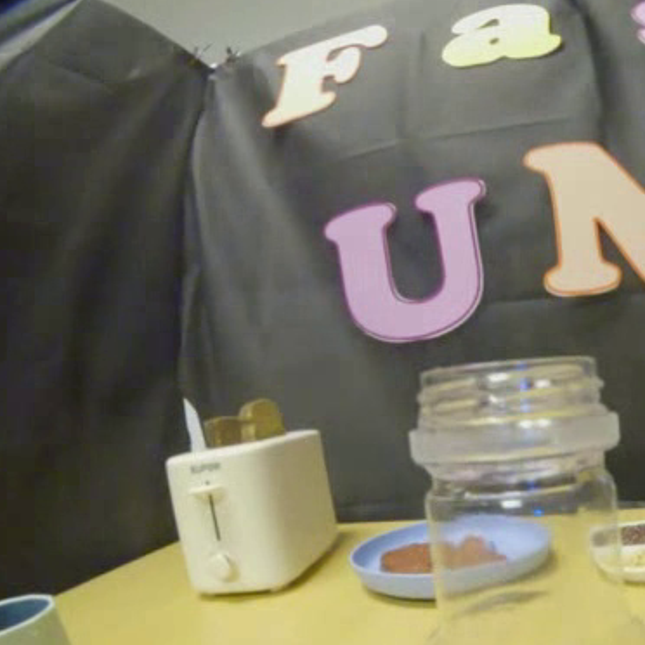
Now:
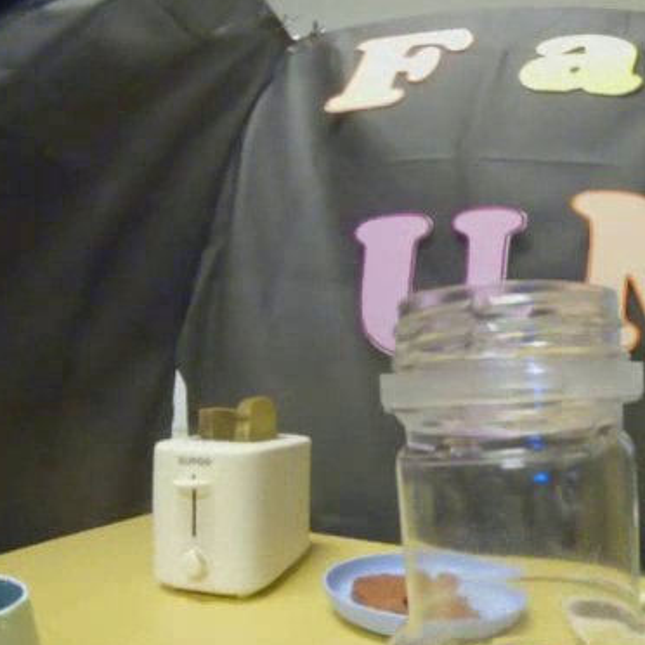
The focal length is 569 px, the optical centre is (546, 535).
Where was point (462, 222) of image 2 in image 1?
[423, 201]
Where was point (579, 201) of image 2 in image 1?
[532, 159]
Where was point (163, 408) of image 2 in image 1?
[178, 435]
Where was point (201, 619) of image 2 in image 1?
[240, 618]
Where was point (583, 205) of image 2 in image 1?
[536, 162]
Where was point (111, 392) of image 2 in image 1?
[126, 429]
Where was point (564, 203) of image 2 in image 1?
[517, 164]
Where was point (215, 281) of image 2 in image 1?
[200, 306]
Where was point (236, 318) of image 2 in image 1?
[229, 336]
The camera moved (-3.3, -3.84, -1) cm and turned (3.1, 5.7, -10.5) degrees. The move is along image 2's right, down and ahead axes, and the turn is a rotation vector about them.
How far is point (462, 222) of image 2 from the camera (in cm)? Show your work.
Same point in image 1: (423, 201)
Lens distortion: too large to triangulate
Estimated depth ≈ 87.3 cm
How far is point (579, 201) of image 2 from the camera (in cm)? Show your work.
Same point in image 1: (532, 159)
Lens distortion: too large to triangulate
Estimated depth ≈ 82.2 cm
